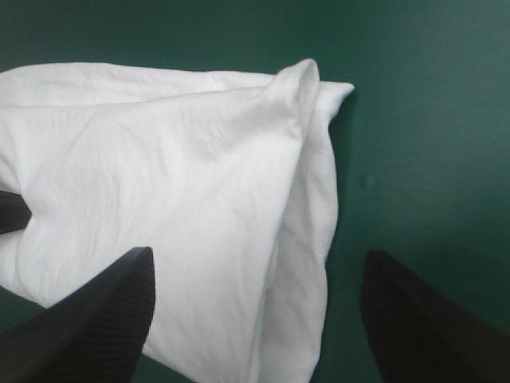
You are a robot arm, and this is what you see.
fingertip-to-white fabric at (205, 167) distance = 10.9 centimeters
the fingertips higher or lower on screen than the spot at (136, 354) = higher
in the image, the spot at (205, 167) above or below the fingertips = above
